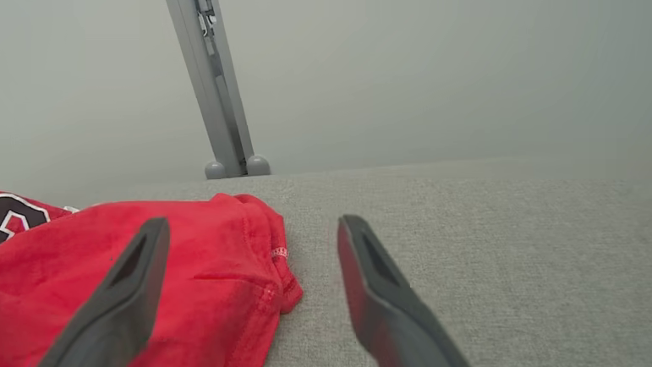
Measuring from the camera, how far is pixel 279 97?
2.098 ft

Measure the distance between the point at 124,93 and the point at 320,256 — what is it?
513 mm

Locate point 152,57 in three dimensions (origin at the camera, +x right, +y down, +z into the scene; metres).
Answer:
(-0.264, -0.194, 0.608)

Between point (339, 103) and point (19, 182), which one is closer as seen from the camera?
point (339, 103)

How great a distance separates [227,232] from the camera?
0.806 feet

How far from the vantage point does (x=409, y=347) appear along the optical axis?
0.244ft

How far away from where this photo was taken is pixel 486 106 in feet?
2.045

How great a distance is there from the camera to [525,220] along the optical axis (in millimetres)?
314

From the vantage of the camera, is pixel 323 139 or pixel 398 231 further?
pixel 323 139

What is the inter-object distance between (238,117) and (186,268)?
0.477 metres

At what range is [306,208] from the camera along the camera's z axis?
1.149 ft

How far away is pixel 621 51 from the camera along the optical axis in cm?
57.3

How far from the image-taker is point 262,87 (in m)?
0.635

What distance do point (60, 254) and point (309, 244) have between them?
0.544 ft

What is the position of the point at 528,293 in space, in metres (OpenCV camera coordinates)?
(0.112, 0.062, 0.256)

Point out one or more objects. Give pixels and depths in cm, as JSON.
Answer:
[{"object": "garment", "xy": [44, 311], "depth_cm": 17.9}]

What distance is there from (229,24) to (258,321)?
19.10 inches

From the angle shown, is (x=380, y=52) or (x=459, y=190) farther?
(x=380, y=52)
